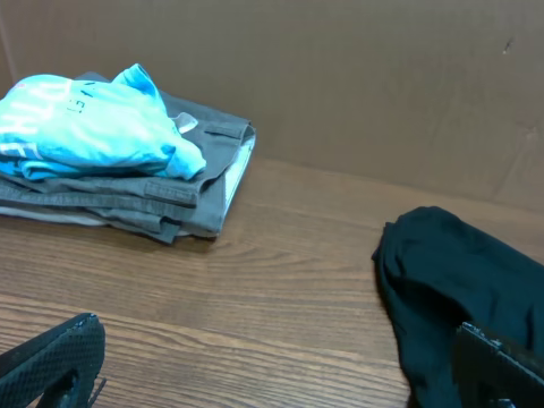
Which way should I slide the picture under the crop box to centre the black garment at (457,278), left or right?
left
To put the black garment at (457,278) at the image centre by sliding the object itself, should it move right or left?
left
